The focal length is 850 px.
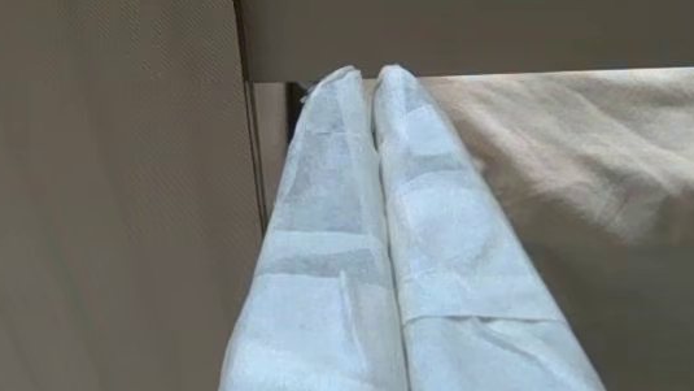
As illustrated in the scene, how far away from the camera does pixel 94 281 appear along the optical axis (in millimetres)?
470

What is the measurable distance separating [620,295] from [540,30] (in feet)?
1.178

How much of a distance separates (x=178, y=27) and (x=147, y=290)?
18.5 centimetres

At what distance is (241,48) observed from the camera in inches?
14.16

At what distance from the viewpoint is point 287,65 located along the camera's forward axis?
384mm

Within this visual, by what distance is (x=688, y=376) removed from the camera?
702 millimetres

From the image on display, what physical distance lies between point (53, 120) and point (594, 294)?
1.492ft

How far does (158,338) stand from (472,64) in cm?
25.8

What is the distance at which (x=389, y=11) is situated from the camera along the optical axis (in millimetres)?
362

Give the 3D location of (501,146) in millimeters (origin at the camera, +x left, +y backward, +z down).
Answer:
(-116, -649, -38)

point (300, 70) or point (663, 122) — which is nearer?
point (300, 70)

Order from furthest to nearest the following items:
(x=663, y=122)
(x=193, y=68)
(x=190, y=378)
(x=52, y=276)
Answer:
1. (x=663, y=122)
2. (x=190, y=378)
3. (x=52, y=276)
4. (x=193, y=68)

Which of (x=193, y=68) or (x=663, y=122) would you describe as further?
(x=663, y=122)

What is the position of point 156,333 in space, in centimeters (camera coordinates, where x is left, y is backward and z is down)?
(11.6, -51.1, 8.3)

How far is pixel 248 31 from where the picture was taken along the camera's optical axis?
0.368 m

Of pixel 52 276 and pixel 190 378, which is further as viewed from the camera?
pixel 190 378

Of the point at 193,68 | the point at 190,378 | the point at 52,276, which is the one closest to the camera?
the point at 193,68

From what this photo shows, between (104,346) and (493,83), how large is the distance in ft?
1.152

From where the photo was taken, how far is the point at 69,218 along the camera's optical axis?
433 millimetres

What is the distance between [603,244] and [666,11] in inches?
12.45

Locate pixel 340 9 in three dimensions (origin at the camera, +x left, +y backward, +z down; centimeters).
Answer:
(0.3, -36.1, -8.0)

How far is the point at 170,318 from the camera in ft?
1.642

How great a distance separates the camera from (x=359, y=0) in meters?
0.358
